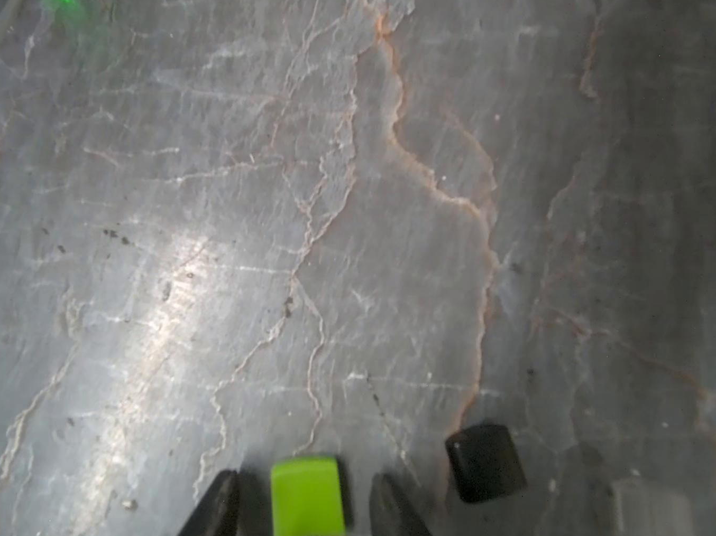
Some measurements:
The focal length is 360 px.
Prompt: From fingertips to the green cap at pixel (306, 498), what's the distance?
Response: about 0.5 centimeters

